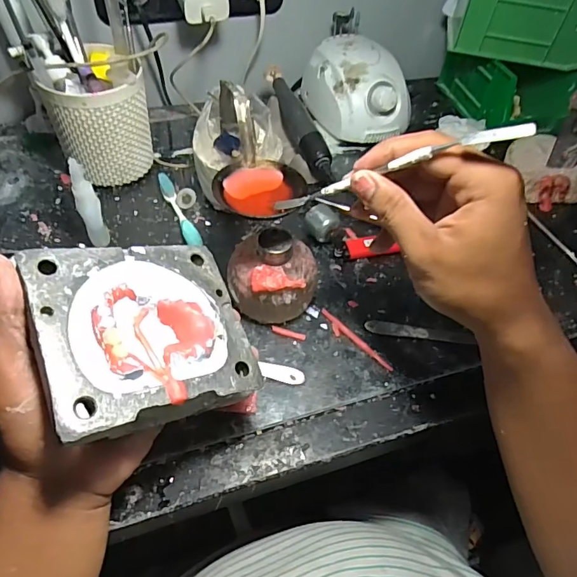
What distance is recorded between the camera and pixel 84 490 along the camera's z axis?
0.877 feet

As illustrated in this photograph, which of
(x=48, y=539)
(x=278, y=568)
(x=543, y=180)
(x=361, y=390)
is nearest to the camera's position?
(x=48, y=539)

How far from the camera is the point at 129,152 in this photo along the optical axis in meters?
0.471

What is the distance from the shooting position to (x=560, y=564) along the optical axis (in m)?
0.313

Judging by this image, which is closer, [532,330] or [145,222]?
[532,330]

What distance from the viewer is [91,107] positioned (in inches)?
16.34

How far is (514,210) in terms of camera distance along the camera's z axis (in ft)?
0.827

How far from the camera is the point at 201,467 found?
1.075 feet

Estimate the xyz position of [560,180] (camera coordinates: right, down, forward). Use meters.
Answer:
(0.298, -0.118, 0.510)

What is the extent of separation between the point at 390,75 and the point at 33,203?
418 millimetres

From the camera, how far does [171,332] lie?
0.302 metres

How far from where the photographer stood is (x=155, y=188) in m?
0.497

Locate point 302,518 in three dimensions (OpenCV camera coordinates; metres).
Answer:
(0.012, 0.206, 0.417)

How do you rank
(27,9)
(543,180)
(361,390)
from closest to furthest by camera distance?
1. (361,390)
2. (27,9)
3. (543,180)

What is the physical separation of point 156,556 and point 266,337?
204 mm

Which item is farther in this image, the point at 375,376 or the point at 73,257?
the point at 375,376

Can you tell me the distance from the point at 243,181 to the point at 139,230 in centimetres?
14.8

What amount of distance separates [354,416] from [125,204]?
311mm

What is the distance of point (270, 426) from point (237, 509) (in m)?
0.110

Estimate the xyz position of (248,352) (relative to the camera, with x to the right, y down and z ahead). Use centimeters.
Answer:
(-2.7, 4.4, 31.7)

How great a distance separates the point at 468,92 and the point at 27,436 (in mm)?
626

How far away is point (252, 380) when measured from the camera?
0.307m

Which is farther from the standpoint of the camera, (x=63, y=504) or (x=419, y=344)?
(x=419, y=344)
